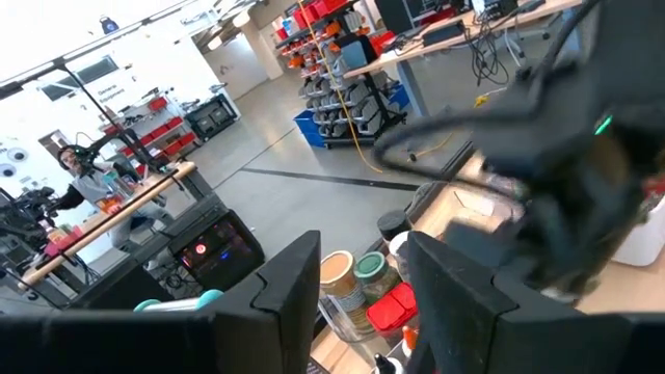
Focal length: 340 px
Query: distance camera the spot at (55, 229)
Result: Somewhere near 86.3 in.
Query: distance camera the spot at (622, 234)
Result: Somewhere near 8.1 in.
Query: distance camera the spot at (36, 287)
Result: Somewhere near 84.5 in.
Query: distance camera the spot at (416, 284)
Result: Somewhere near 3.8 in.
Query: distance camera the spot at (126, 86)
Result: Somewhere near 179.8 in.
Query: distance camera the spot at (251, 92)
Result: Somewhere near 216.1 in.
